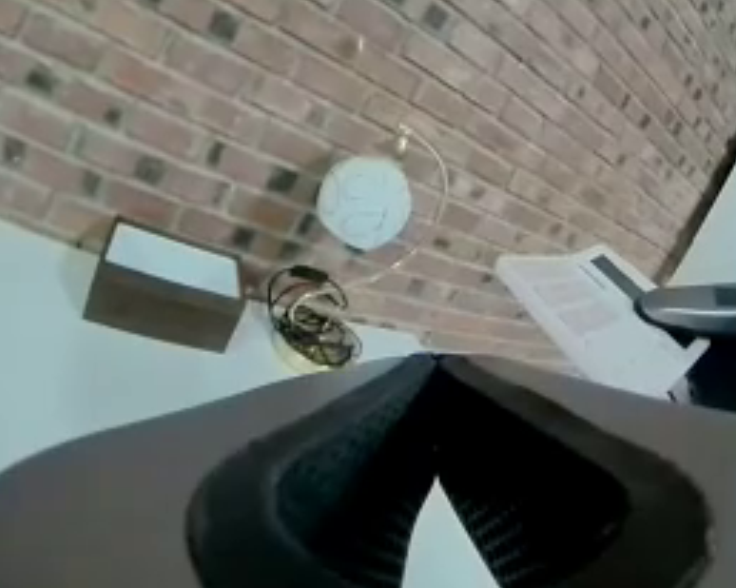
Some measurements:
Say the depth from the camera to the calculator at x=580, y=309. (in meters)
Roughly 0.281 m from the viewpoint.
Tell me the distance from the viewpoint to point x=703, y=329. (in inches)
Looks like 10.0 in.
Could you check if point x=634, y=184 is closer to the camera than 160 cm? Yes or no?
yes
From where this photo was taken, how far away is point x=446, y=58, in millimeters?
Approximately 631 mm.
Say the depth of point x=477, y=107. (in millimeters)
706 mm from the camera.
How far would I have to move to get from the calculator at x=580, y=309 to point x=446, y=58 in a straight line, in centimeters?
My estimate is 53.5 cm.
